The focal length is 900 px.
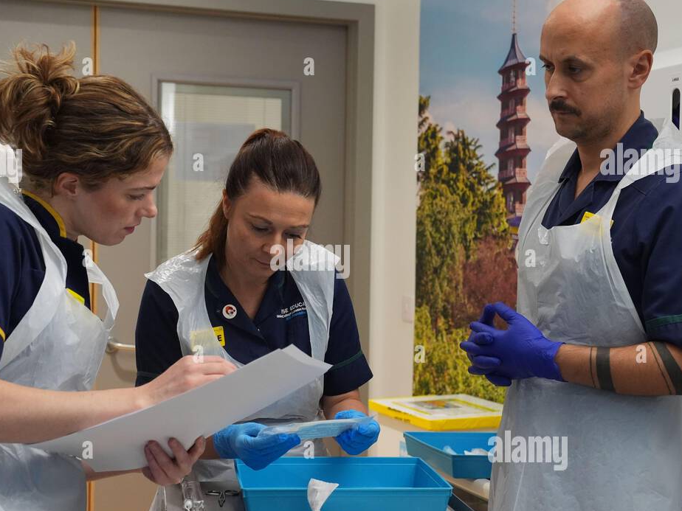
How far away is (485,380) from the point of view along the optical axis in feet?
9.35

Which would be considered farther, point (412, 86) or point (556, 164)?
point (412, 86)

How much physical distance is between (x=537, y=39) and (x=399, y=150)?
0.84 metres

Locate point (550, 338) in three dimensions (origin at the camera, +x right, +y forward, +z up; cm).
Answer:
(36, 156, -14)

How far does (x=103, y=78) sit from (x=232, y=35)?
220cm

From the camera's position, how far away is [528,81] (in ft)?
8.91

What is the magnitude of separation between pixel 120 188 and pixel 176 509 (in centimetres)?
54

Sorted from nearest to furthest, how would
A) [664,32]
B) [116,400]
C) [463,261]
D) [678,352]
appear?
[116,400]
[678,352]
[664,32]
[463,261]

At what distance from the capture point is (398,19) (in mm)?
3435

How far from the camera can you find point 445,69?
314 centimetres

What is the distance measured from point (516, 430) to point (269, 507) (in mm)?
468

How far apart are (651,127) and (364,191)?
198 centimetres

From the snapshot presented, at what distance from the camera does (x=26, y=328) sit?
1.11 metres

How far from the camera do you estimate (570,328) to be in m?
1.52

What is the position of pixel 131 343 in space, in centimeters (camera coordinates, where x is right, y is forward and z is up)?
(-77, 328, -32)

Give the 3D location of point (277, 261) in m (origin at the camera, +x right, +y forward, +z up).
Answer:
(-0.13, 1.78, -0.01)

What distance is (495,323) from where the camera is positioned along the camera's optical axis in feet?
8.32

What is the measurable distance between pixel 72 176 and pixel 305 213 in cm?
65

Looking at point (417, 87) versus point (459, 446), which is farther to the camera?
point (417, 87)

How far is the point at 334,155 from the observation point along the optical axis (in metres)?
3.54

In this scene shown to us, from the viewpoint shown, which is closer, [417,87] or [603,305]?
[603,305]

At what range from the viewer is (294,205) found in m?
1.78

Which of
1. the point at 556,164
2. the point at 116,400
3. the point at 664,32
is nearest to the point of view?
the point at 116,400
